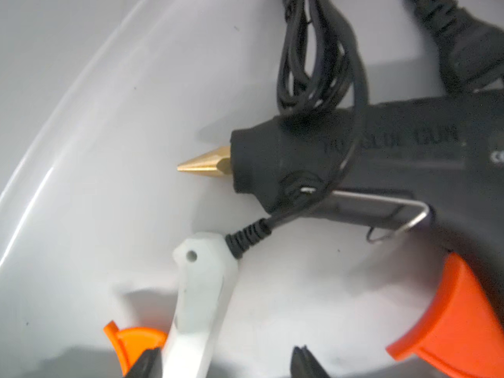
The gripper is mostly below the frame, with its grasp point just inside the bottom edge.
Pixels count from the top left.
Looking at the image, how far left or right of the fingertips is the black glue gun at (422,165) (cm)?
right: 6.4 cm

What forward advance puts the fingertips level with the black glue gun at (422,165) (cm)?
2.0 cm

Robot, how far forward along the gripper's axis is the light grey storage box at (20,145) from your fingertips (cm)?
6.2 cm

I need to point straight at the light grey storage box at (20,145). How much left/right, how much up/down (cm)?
left: 9.9 cm, up: 5.9 cm

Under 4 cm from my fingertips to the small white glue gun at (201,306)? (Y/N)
Y

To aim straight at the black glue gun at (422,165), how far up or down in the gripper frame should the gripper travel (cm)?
up: 6.3 cm

